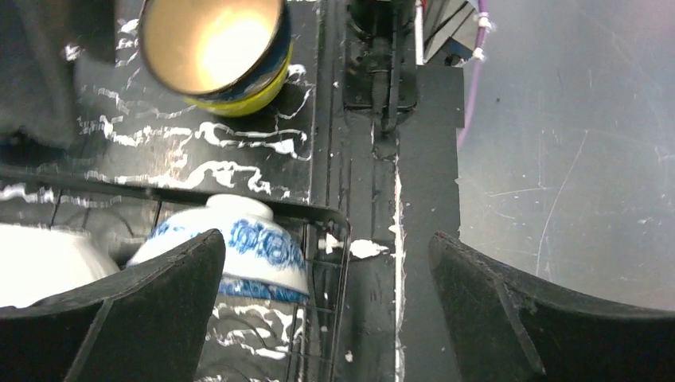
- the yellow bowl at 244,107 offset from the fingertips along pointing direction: 0.156 meters
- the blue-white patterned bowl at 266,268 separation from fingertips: 0.059 meters
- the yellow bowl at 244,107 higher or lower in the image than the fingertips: higher
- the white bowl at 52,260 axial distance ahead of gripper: 0.018 meters
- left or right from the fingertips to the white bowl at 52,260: left
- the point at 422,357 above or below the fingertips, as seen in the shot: below
